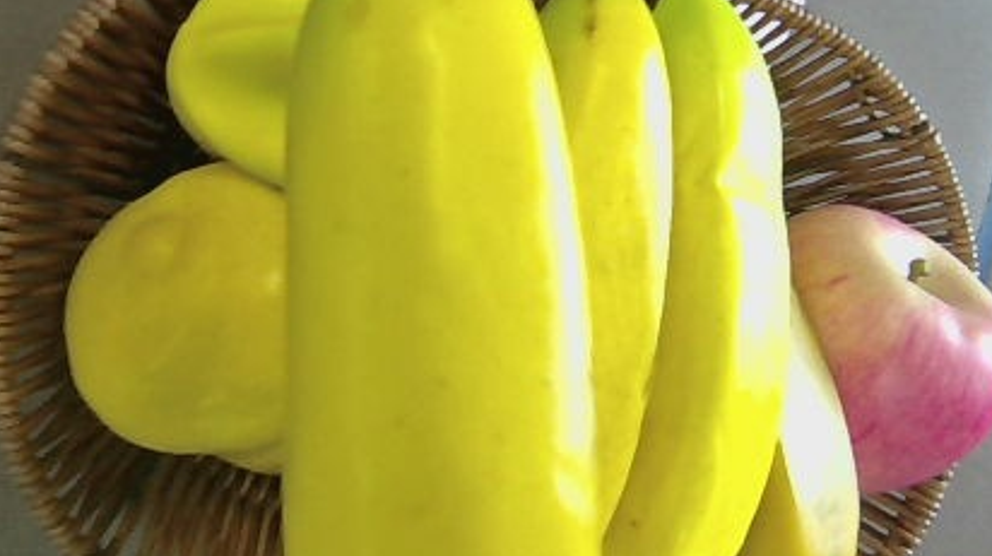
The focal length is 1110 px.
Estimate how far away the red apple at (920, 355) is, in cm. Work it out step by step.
Physical size ≈ 6.6 cm
Opposite edges: (872, 210), (955, 461)
Size in the image = √((955 - 872)² + (461 - 210)²) = 264 px
Depth = focal length · physical size / size in the image = 1110 · 6.6 / 264 = 27.8 cm
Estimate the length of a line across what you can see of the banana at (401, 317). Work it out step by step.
Physical size ≈ 3.6 cm
Opposite edges: (287, 317), (581, 317)
Size in the image = 581 - 287 = 294 px
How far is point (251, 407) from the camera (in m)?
0.251
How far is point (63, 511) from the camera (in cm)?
27.5
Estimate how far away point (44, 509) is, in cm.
27.2
